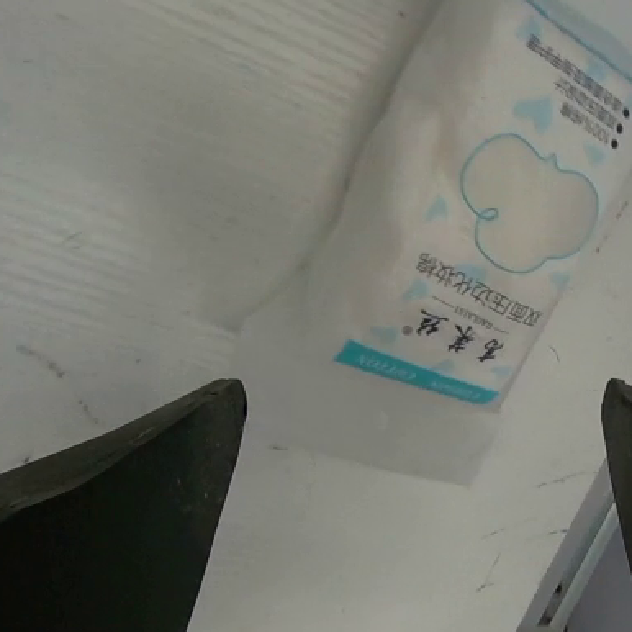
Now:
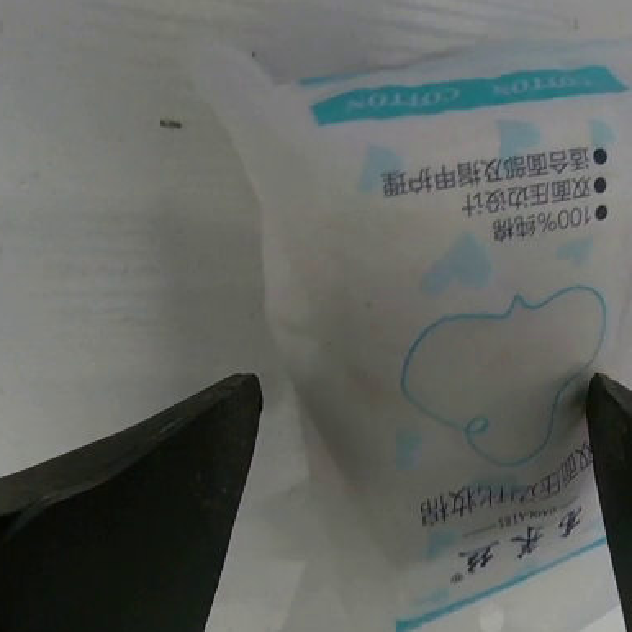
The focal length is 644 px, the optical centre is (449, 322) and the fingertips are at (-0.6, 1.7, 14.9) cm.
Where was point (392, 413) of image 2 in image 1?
[445, 176]
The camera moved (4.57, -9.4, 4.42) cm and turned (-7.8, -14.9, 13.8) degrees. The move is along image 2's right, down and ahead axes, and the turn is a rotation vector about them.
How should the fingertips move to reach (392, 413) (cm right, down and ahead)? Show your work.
Match in image 1: (445, 176)
Lens distortion: small
Corrected for the turn = (445, 176) rotated by (7.8, 14.9, -13.8) degrees = (569, 60)
Parallax in y = 60 - 413 = -353 px
Pixels from centre = 60 - 322 = -262 px
Depth = (focal length * move down - pixels from centre * move ahead) / parallax = (644 * (-9.4) - (-262) * 4.42) / (-353) = (-6053.6 - (-1158.04)) / (-353) = -4895.56 / (-353) = 13.9 cm
Right of the camera = (x - centre x) * depth / focal length = (392 - 449) * 13.9 / 644 = -1.2 cm
Down from the camera = (y - centre y) * depth / focal length = (413 - 322) * 13.9 / 644 = 2.0 cm
Offset = (right, down, depth) - fingertips = (-1.2, 2.0, 13.9) - (-0.6, 1.7, 14.9) = (-0.6, 0.3, -1.0) cm
Between the fingers? yes
